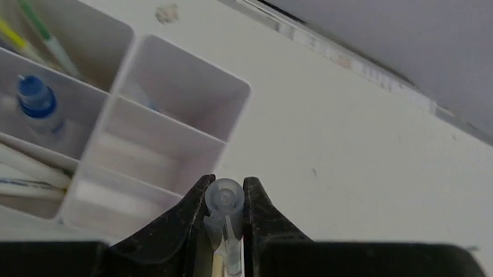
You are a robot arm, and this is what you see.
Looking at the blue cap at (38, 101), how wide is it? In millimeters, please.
22
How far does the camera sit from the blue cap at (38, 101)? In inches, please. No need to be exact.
9
